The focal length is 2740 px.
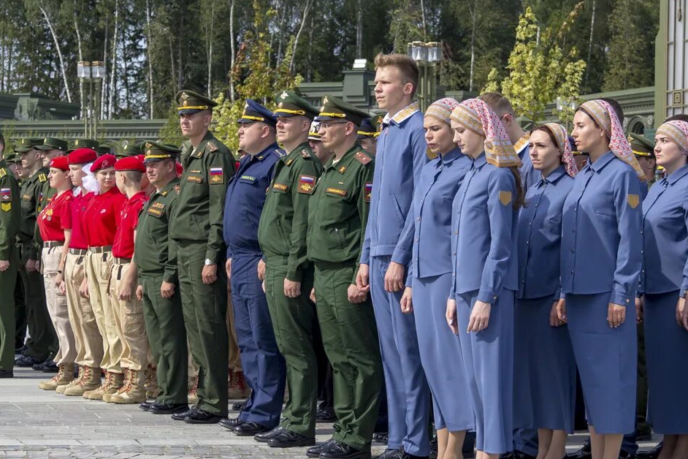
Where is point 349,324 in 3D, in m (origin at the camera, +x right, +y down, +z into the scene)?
(0.03, 0.59, 16.86)

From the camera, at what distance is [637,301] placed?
55.4ft

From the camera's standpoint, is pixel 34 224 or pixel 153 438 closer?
pixel 153 438

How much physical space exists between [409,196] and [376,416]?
5.34 ft

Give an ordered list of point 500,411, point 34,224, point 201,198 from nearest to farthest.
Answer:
point 500,411, point 201,198, point 34,224

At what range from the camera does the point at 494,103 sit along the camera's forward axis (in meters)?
16.6

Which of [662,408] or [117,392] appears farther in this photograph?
[117,392]

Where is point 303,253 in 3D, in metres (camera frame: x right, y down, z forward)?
(-0.26, 0.16, 17.65)

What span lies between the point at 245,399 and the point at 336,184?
20.7 feet

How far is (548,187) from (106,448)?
3.56 metres

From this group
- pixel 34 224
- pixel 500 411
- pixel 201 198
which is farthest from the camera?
pixel 34 224

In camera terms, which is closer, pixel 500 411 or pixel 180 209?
pixel 500 411

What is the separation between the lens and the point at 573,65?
67.4 meters

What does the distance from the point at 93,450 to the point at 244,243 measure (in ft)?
8.36

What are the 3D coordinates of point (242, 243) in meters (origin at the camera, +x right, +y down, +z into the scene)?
(-0.71, 0.10, 19.21)

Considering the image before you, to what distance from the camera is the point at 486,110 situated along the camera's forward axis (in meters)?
14.6

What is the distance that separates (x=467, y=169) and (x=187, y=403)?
6.82 meters

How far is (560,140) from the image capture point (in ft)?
52.0

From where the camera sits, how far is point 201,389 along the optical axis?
20575mm

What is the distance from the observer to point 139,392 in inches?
876

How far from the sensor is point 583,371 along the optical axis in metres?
14.9

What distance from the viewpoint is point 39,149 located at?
2921 centimetres

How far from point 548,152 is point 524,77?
165 feet
